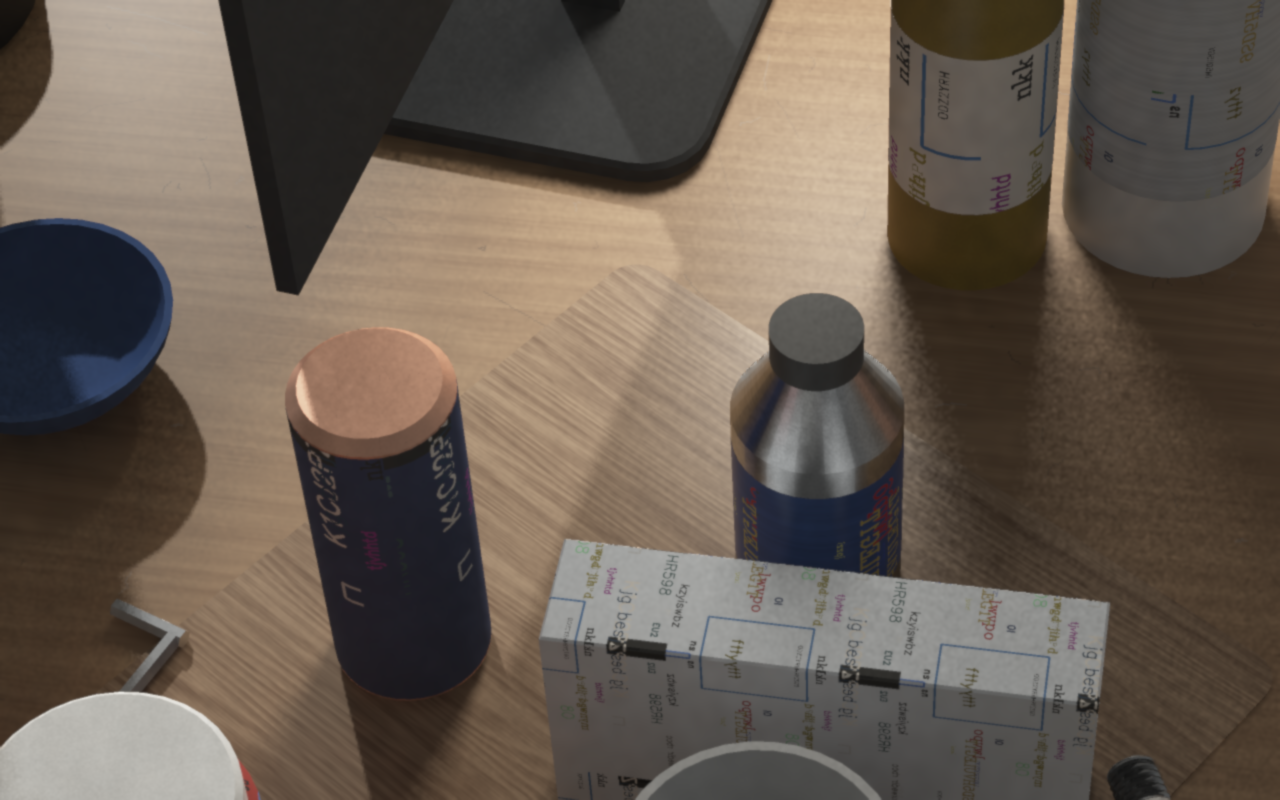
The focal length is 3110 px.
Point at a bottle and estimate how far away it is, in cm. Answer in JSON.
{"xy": [818, 446], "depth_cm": 97.8}
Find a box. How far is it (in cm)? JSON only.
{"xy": [816, 675], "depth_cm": 92.6}
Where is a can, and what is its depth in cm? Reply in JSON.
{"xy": [391, 510], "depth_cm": 95.6}
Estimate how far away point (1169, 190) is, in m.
1.11
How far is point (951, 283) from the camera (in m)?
1.15
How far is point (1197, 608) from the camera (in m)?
1.05
